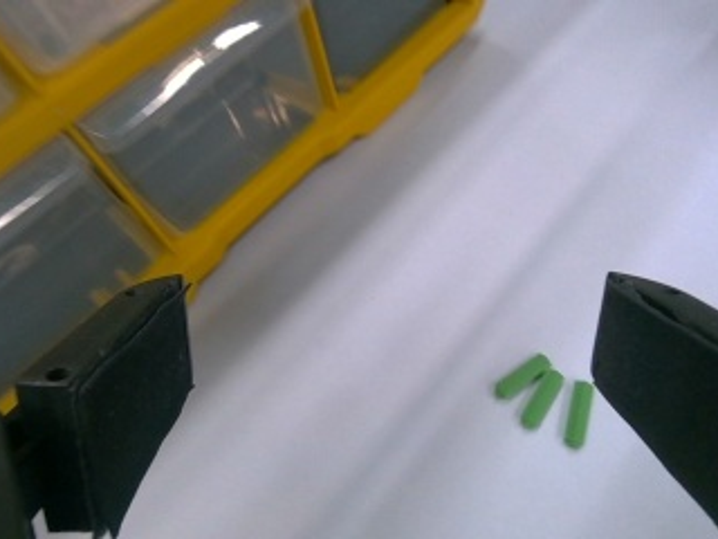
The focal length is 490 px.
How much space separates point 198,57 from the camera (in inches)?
7.67

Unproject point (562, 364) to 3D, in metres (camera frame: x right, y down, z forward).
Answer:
(0.084, 0.039, 0.204)

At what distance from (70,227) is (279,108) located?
118 millimetres

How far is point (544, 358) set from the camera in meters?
0.204

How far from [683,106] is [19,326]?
34.6cm

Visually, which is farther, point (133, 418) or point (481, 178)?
point (481, 178)

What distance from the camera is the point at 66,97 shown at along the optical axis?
167 millimetres

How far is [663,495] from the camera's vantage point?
17.3 centimetres

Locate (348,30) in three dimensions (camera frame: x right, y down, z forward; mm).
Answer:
(-6, -130, 265)

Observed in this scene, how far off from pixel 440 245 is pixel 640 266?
8.9 cm

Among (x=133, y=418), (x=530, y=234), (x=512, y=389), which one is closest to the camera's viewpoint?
(x=133, y=418)

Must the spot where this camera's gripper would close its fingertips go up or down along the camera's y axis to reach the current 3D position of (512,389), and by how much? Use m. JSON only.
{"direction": "down", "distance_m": 0.041}

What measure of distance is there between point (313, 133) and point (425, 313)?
0.397ft

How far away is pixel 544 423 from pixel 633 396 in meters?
0.115

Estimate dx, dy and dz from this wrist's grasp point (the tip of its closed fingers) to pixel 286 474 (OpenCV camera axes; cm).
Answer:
(-3.5, 7.7, 8.4)

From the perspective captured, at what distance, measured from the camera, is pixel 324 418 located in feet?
0.683

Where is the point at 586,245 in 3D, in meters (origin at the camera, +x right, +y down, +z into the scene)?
(0.107, -0.011, 0.232)

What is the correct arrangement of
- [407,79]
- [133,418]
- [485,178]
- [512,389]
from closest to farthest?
[133,418] < [512,389] < [485,178] < [407,79]

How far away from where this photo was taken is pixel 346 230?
0.262 m

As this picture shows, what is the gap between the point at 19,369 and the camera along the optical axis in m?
0.210

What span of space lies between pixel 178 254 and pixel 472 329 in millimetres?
146

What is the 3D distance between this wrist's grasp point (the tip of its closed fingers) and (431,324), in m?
0.115

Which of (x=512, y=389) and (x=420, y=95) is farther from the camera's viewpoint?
(x=420, y=95)

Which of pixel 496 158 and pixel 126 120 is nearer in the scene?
pixel 126 120

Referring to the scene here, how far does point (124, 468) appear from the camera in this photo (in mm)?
71

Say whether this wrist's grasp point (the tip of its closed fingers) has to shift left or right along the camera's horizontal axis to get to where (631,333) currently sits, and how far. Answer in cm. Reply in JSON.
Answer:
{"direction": "right", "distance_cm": 4.2}

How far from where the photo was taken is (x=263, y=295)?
24.8 cm
